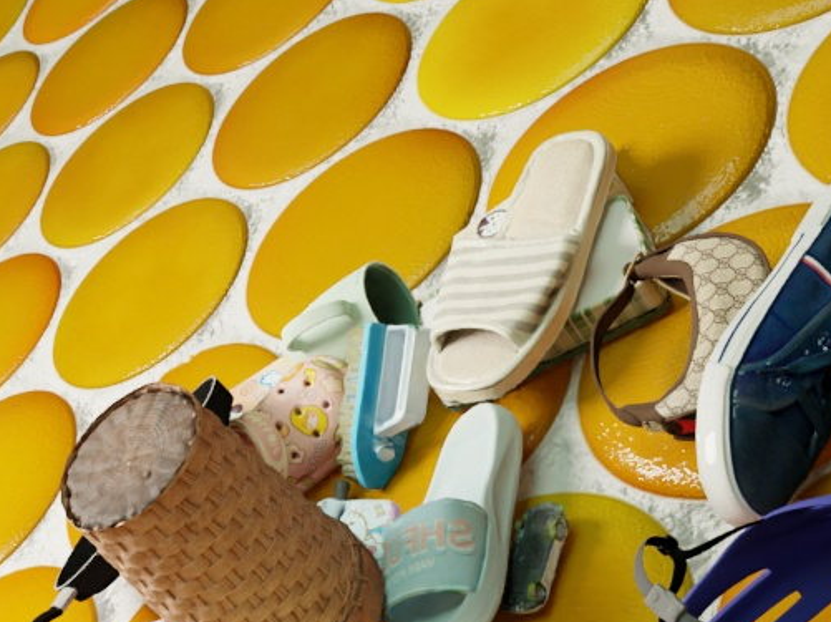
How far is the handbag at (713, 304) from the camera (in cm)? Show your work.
Edge pixels: (718, 233), (627, 425)
Real size across the line of sight: about 15.5 cm
Apparent size = sqrt((718 - 627)^2 + (425 - 233)^2) = 212 px
Focal length: about 1520 px
Distance = focal length * real size / apparent size = 1520 * 15.5 / 212 = 111.1 cm
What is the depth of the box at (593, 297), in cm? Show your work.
Edge pixels: (503, 203), (566, 359)
Real size across the line of sight: about 13.8 cm
Apparent size = sqrt((566 - 503)^2 + (359 - 203)^2) = 168 px
Distance = focal length * real size / apparent size = 1520 * 13.8 / 168 = 124.9 cm
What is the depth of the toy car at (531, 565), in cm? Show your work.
Edge pixels: (546, 502), (527, 615)
Real size across the line of sight: about 8.3 cm
Apparent size = sqrt((546 - 527)^2 + (615 - 502)^2) = 115 px
Distance = focal length * real size / apparent size = 1520 * 8.3 / 115 = 109.7 cm
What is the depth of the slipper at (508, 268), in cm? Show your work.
Edge pixels: (567, 132), (467, 406)
Real size across the line of sight: about 23.4 cm
Apparent size = sqrt((567 - 467)^2 + (406 - 132)^2) = 292 px
Distance = focal length * real size / apparent size = 1520 * 23.4 / 292 = 121.8 cm
